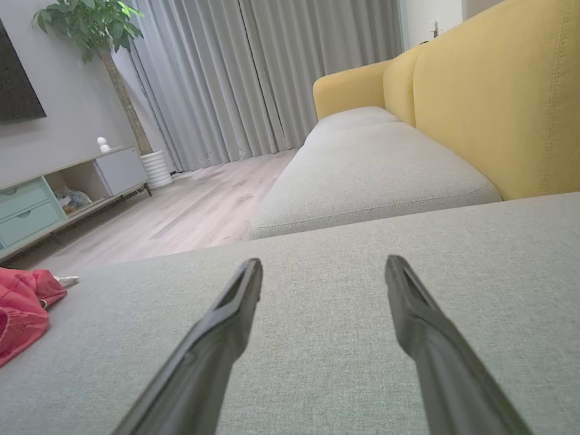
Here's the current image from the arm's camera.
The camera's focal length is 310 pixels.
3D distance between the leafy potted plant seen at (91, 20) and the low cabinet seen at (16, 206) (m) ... 1.9
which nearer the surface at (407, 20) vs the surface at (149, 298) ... surface at (149, 298)
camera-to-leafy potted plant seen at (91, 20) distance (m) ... 2.9
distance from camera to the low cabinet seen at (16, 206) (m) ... 2.0
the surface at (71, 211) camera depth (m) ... 2.5
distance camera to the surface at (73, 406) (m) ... 0.3
